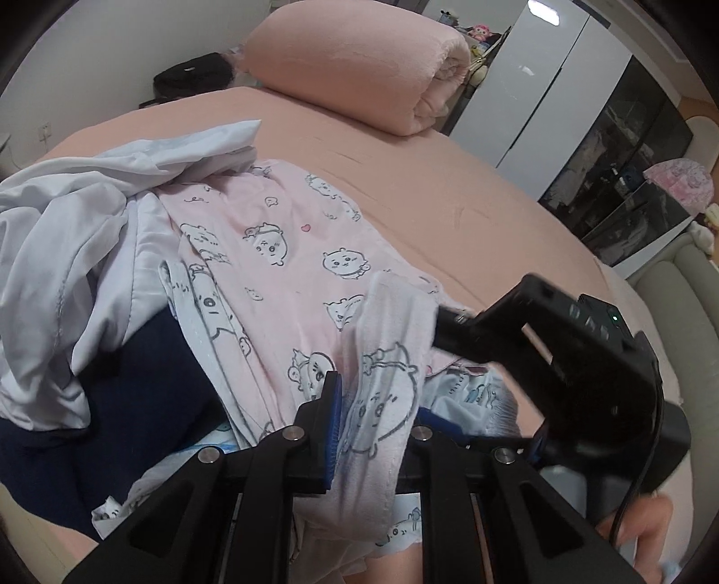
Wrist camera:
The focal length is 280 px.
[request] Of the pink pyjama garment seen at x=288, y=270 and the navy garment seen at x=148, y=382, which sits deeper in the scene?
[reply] The pink pyjama garment.
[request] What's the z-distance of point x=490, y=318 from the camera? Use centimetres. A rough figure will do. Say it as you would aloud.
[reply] Ten centimetres.
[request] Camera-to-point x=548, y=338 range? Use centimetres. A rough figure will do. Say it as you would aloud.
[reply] Nine centimetres.
